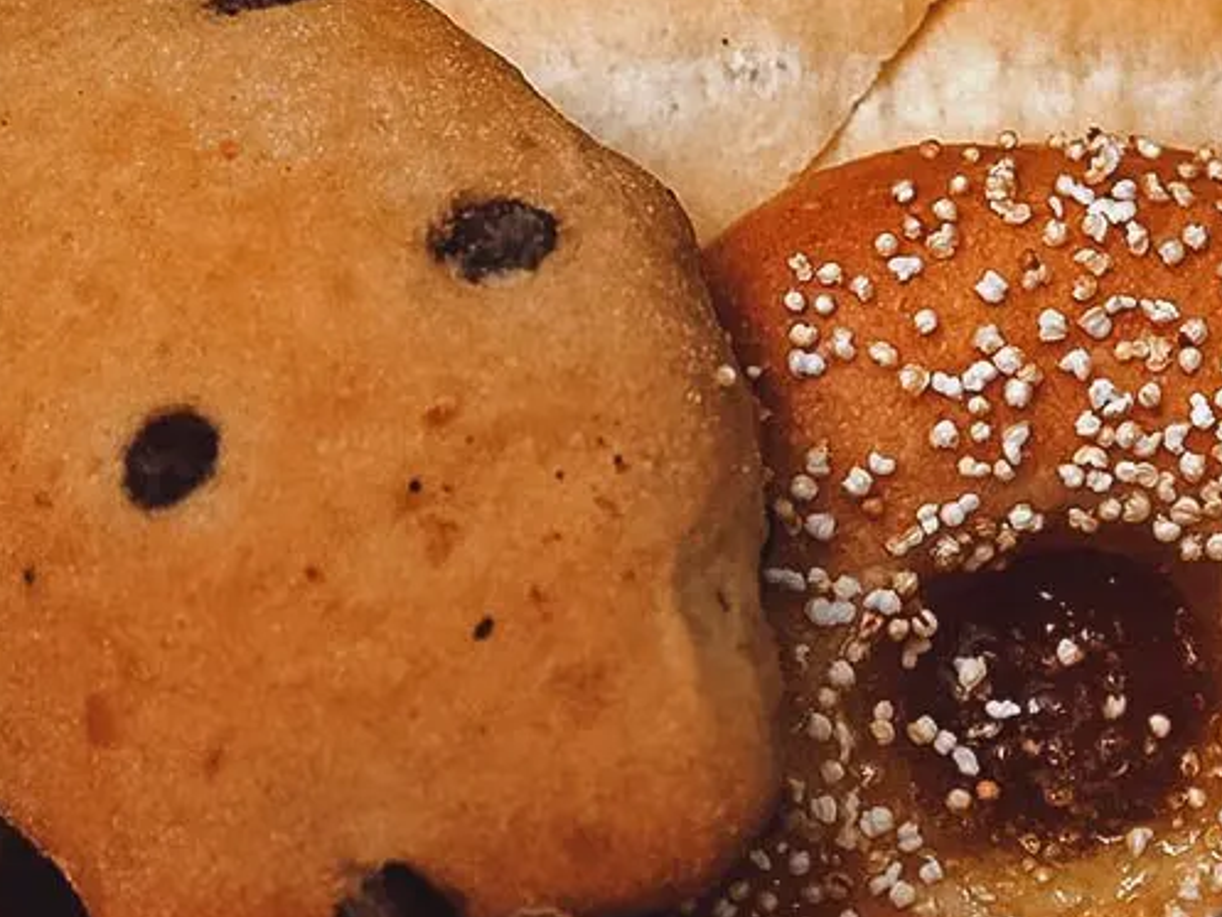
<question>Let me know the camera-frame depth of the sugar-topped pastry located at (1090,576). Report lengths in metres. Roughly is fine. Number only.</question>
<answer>0.38</answer>
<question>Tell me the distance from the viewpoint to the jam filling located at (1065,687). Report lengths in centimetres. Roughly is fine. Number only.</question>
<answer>37</answer>
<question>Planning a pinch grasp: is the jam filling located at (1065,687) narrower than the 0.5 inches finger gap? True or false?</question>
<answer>false</answer>
